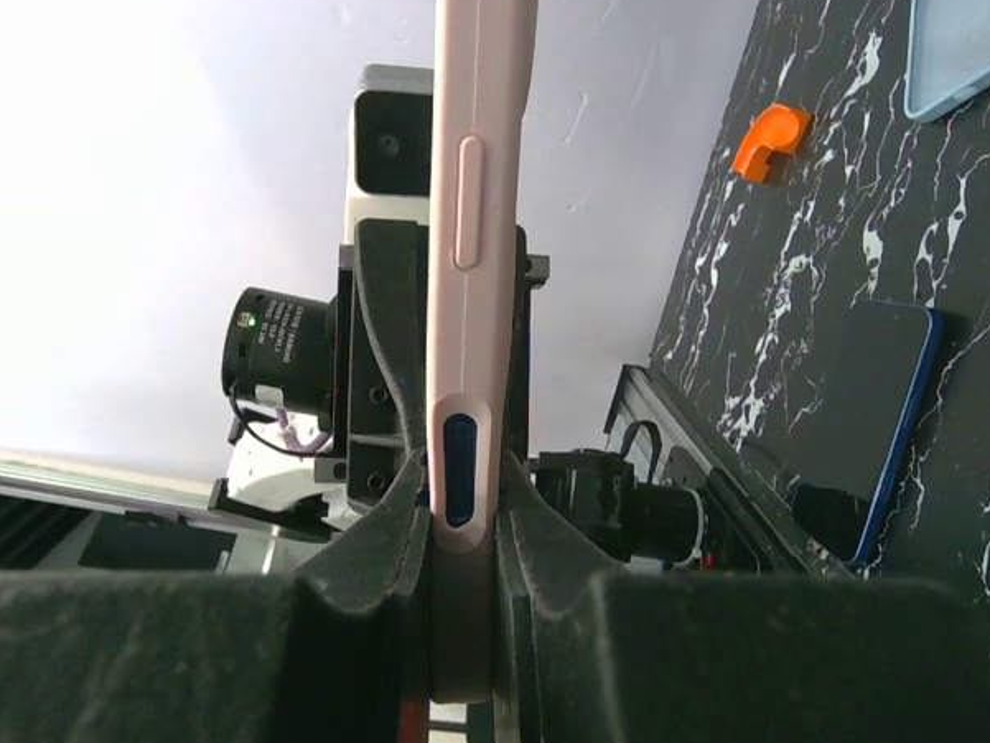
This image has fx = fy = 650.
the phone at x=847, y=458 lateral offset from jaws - right 22.0 cm
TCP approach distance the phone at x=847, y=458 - 12.7 cm
